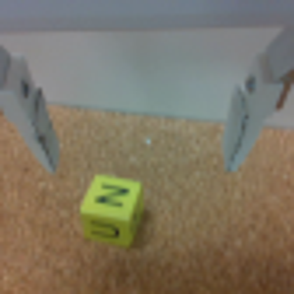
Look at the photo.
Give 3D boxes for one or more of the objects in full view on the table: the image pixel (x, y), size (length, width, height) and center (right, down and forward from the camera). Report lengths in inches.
- yellow letter cube: [110, 208]; [1.5, 1.4, 1.4]; [-1.0, 1.9, 10.6] in

